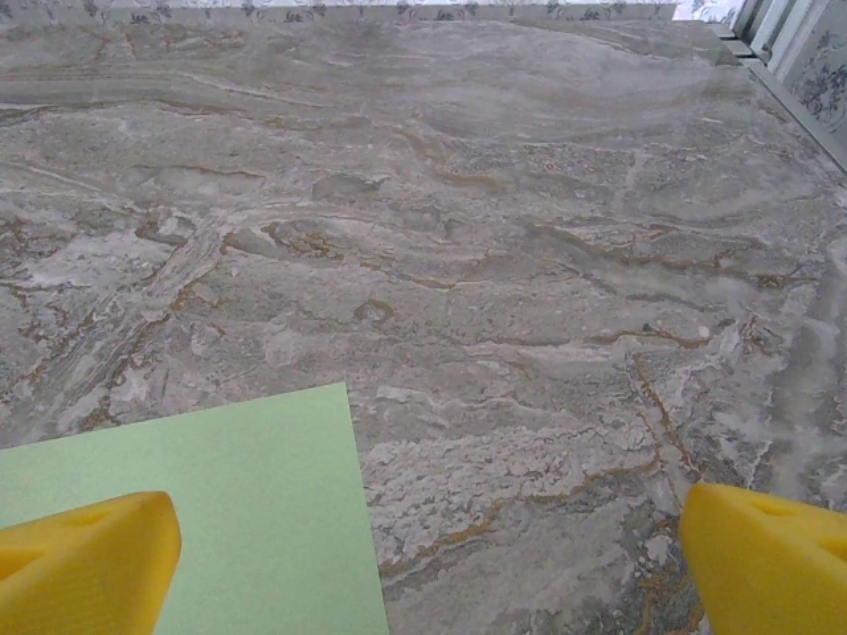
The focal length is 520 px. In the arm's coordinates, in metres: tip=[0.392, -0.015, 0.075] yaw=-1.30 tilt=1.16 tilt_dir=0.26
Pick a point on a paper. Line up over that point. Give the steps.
Paper: pixel (260, 475)
Going straight down, the gripper lands at: (428, 594)
Offset right in the picture ≈ -0.051 m
Offset up in the picture ≈ 0.033 m
Picture right, in the arm's axes = (cos(yaw), sin(yaw)) = (cos(-1.30), sin(-1.30)) = (0.267, -0.964)
Picture up, in the arm's axes = (-sin(yaw), cos(yaw)) = (0.964, 0.267)
Move = offset right × picture right + offset up × picture up = -0.051 × (0.267, -0.964) + 0.033 × (0.964, 0.267) = (0.018, 0.058) m
New position = tip + move = (0.392, -0.015) + (0.018, 0.058) = (0.410, 0.043) m
Length of the move = √(0.018² + 0.058²) = 0.061 m
Lined up before moving (within 0.02 m)? 0.061 ≥ 0.02, so no
